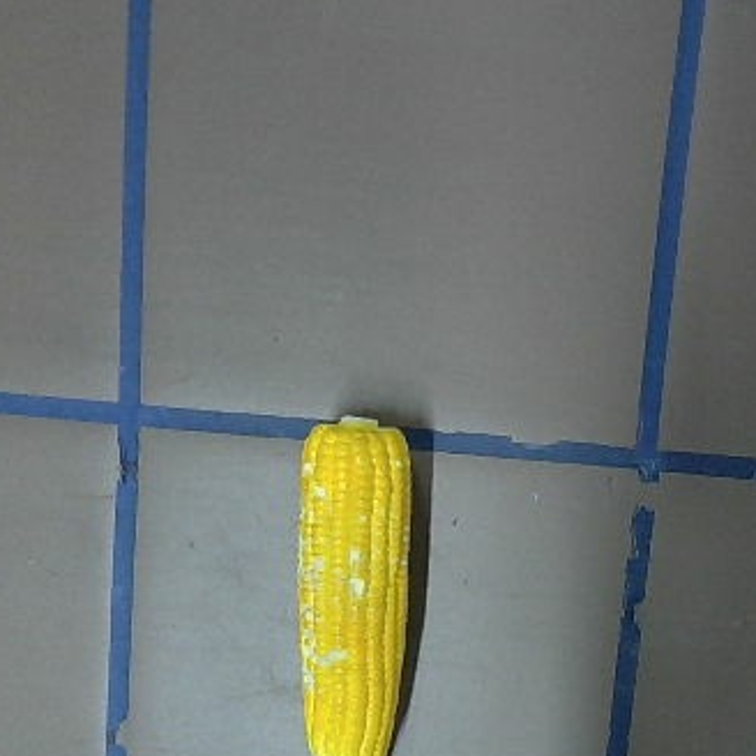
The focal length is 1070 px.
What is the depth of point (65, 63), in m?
0.465
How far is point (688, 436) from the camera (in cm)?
48.3
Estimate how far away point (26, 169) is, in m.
0.472
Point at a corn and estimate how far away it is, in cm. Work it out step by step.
Position in the image: (358, 464)
Endpoints: (301, 619), (404, 622)
Size in pixels = √((404 − 301)² + (622 − 619)²) = 103 px
Physical size ≈ 4.6 cm
Depth = focal length × physical size ÷ size in pixels = 1070 × 4.6 ÷ 103 = 47.8 cm
